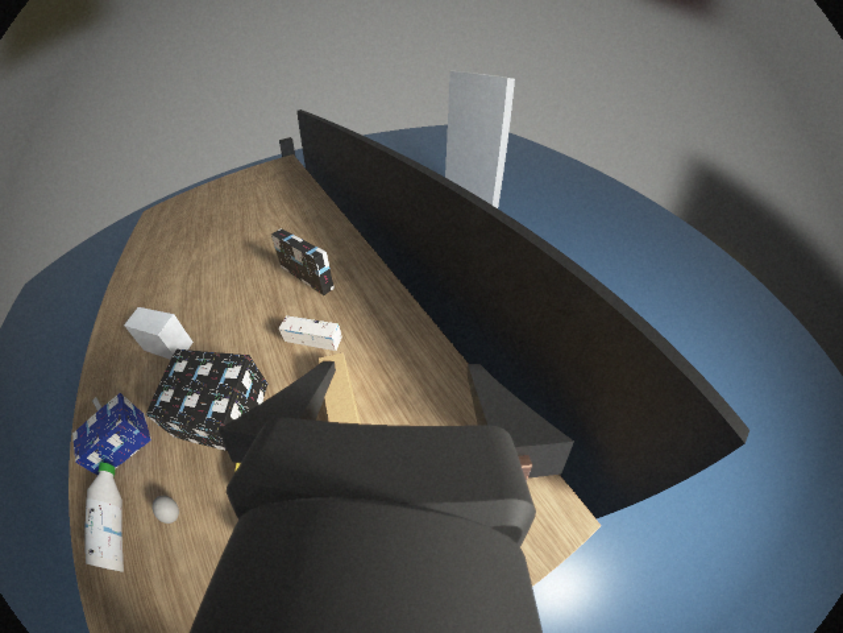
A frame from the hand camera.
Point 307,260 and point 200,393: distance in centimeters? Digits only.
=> 29.5
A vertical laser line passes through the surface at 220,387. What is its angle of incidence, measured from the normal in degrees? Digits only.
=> 0
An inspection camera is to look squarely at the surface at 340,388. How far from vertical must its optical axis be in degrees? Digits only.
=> 0
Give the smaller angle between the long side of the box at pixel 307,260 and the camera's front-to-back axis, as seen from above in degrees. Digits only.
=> 53
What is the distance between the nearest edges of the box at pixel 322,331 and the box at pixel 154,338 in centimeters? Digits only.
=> 20.4
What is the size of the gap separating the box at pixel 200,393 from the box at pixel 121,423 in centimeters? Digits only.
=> 5.2
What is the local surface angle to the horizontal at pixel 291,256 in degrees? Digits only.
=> 90
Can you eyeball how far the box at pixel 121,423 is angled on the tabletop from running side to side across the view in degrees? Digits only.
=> 46
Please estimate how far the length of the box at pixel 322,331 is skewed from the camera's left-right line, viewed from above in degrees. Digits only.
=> 10
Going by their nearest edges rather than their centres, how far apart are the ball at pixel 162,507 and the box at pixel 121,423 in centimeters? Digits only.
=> 11.5
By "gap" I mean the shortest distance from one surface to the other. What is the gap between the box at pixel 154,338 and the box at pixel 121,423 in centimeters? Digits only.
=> 11.9
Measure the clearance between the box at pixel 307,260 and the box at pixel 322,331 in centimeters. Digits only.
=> 8.9
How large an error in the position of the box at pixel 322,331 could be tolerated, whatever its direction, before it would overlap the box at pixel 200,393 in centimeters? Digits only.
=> 8.4
